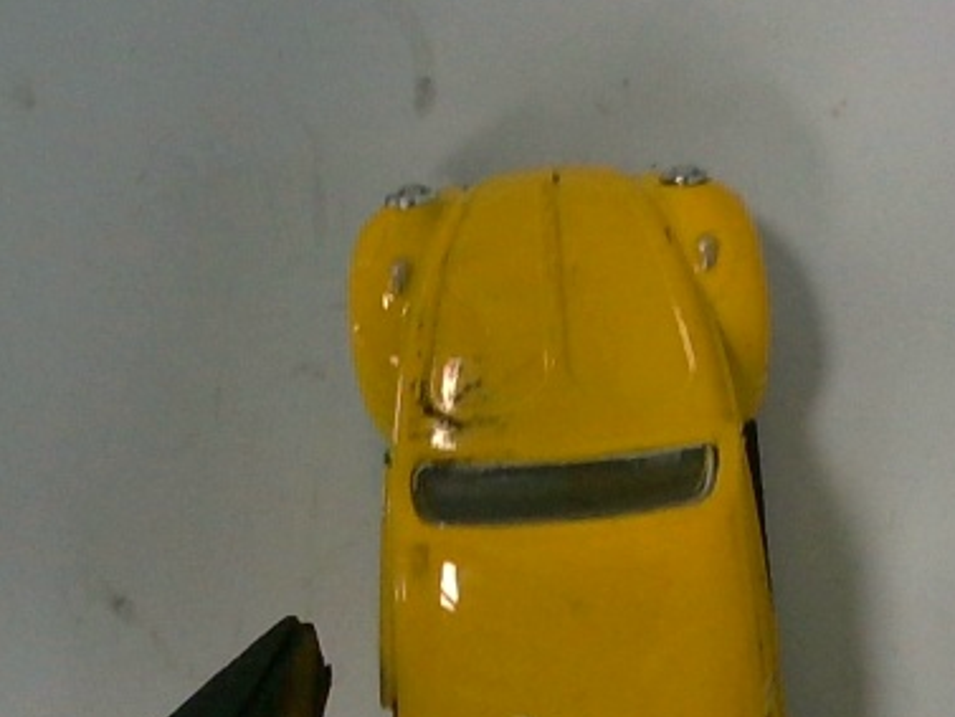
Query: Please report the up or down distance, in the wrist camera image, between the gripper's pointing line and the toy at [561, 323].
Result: up 1.0 in
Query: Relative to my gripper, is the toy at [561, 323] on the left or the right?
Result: left
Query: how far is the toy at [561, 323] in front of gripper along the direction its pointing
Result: approx. 0.6 in
